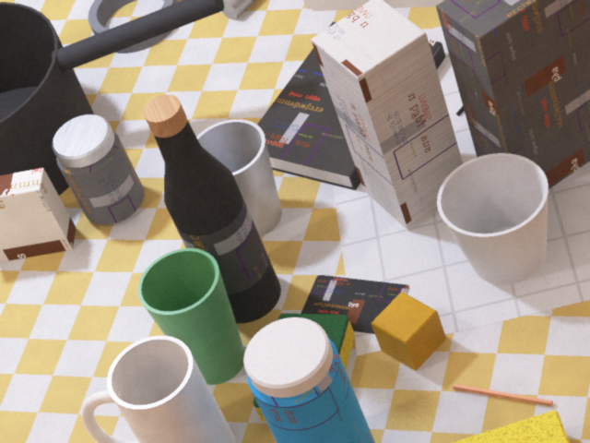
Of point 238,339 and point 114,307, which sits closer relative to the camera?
point 238,339

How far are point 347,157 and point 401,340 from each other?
240mm

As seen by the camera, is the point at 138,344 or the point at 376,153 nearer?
the point at 138,344

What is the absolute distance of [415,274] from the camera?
137.4 centimetres

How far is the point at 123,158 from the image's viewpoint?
1.481 metres

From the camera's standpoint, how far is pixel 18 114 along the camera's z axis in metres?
1.484

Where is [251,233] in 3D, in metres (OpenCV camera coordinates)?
(-0.036, 0.010, 1.337)

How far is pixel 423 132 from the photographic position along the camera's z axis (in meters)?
1.352

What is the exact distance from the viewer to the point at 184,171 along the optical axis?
127.4cm

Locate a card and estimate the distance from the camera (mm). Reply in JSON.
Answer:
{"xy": [352, 299], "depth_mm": 1373}

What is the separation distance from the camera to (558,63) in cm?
131.5

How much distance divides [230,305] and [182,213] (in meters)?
0.087

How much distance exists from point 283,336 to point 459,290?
233 millimetres

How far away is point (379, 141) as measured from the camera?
133.0cm

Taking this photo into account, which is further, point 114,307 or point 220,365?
point 114,307

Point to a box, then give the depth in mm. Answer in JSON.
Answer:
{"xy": [390, 108], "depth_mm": 1316}

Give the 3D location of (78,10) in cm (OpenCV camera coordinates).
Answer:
(-23.4, -22.8, 175.5)

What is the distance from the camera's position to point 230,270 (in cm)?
134.0

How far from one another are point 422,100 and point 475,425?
27.0 cm
